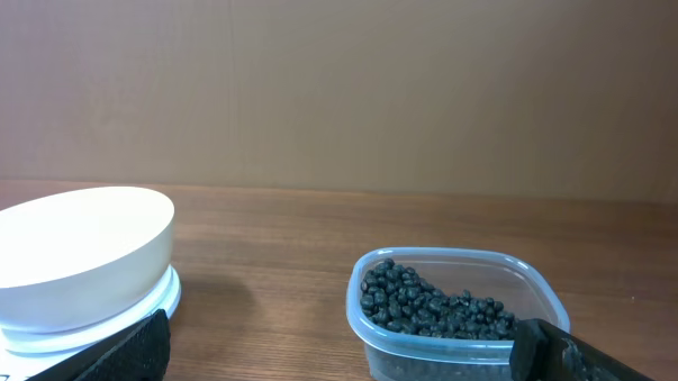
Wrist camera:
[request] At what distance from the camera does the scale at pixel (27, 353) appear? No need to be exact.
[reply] 278 mm
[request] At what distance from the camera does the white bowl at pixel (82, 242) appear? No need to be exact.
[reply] 377 mm
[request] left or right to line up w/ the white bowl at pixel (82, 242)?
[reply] Left
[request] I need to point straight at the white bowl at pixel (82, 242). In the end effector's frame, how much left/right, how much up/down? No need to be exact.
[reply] Left 277 mm and down 124 mm
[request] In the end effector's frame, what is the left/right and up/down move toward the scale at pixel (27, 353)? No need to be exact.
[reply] Left 247 mm and down 151 mm
